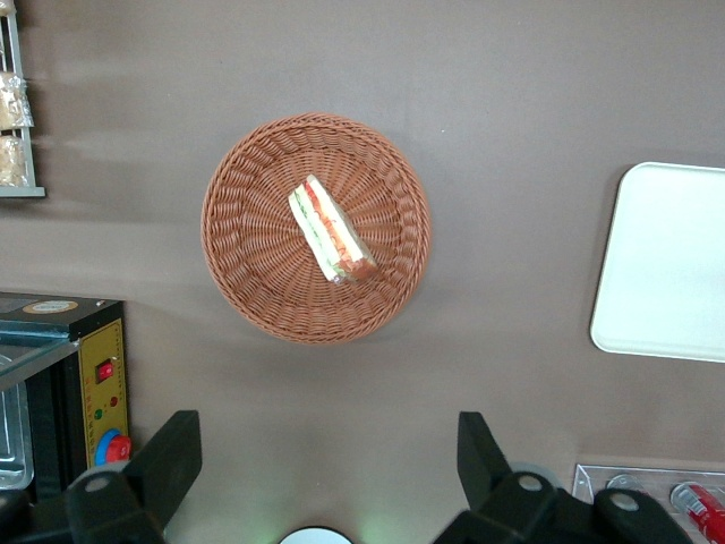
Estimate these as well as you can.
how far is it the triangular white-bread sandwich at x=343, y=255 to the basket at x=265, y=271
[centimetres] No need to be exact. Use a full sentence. The segment joining the triangular white-bread sandwich at x=343, y=255 and the basket at x=265, y=271 has a length of 16 cm.
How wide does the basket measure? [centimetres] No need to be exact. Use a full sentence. The basket measures 29 cm across.
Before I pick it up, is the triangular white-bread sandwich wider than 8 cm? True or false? false
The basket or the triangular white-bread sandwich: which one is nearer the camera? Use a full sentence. When the basket and the triangular white-bread sandwich are compared by distance to the camera, the closer is the triangular white-bread sandwich.
